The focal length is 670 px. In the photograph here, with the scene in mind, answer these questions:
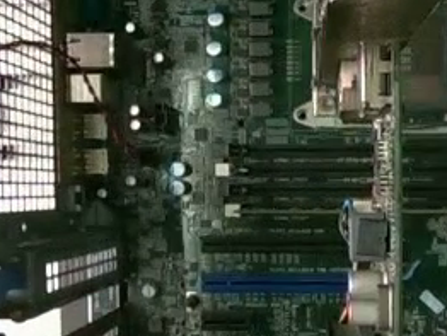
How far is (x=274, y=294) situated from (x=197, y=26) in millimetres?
147

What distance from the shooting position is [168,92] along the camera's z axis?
368 mm

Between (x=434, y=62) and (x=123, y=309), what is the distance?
21.0 centimetres

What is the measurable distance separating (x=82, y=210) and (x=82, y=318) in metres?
0.061

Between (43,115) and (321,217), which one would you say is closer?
(43,115)

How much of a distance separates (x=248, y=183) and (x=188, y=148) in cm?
3.8

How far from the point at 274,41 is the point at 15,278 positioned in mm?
177

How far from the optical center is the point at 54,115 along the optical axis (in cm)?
33.4

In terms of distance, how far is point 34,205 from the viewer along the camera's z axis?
1.030 feet

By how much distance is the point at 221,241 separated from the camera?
357 millimetres

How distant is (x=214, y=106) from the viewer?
0.357 m

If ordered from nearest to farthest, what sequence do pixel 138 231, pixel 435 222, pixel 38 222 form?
pixel 38 222 < pixel 435 222 < pixel 138 231

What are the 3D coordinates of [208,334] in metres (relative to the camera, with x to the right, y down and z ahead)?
(-0.008, 0.090, 0.361)

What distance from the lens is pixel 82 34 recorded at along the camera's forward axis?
344 mm

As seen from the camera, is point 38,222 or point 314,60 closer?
point 38,222

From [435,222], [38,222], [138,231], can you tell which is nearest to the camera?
[38,222]

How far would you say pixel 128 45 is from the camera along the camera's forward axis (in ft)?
1.220

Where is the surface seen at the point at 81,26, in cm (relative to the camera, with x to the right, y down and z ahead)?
(-7.1, -7.2, 36.4)

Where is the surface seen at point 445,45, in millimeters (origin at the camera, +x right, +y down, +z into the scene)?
(114, -64, 339)

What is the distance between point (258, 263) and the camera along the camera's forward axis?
0.355 meters

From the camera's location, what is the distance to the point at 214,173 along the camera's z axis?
36.1 cm

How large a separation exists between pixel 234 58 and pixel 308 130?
5.4cm
